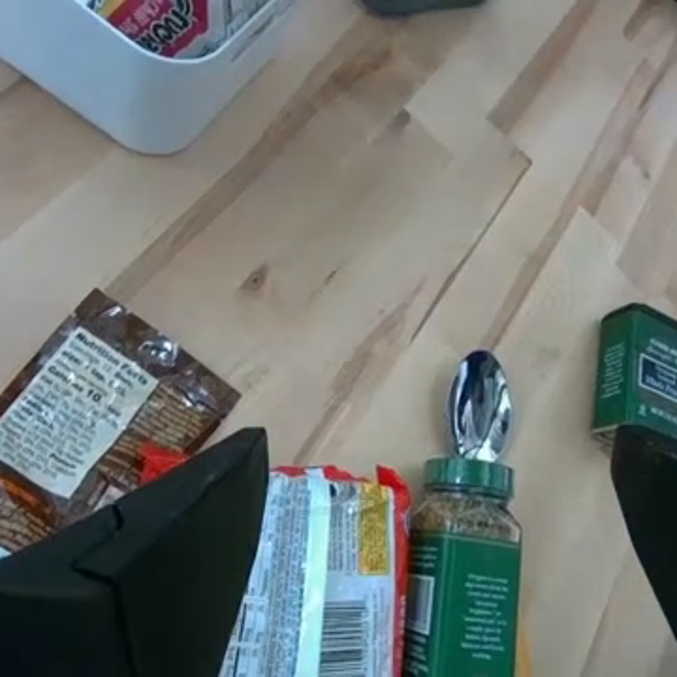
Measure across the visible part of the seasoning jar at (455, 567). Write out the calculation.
True size ≈ 4.8 cm
Edge pixels: (410, 565), (517, 570)
Size in the image = √((517 - 410)² + (570 - 565)²) = 107 px
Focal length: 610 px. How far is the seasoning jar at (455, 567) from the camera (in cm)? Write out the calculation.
Depth = focal length × true size / size in the image = 610 × 4.8 / 107 = 27.4 cm
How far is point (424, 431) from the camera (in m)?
0.320
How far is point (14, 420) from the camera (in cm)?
23.4
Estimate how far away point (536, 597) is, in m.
0.319
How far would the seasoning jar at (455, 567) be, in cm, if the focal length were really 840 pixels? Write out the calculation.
Depth = focal length × true size / size in the image = 840 × 4.8 / 107 = 37.7 cm
